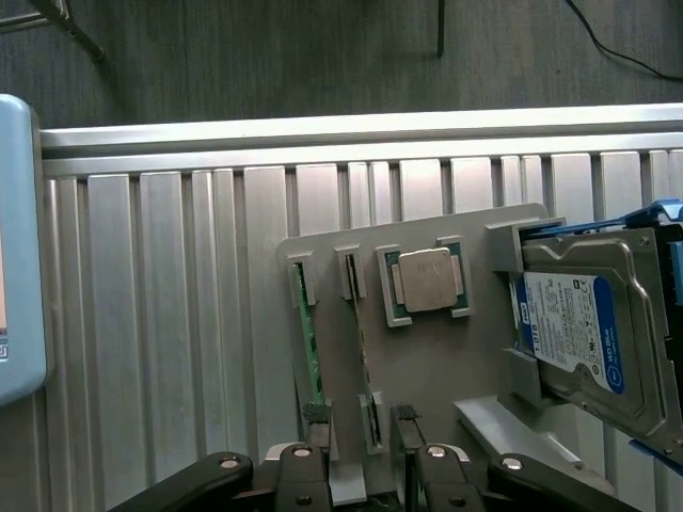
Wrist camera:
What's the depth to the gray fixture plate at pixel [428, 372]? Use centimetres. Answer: 31.6
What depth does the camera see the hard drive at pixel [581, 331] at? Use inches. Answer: 9.0
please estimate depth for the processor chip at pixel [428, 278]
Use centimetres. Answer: 30.3
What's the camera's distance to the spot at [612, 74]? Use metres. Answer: 1.222
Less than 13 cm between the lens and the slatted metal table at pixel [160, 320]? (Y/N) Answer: N
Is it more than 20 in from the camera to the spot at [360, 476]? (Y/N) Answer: N
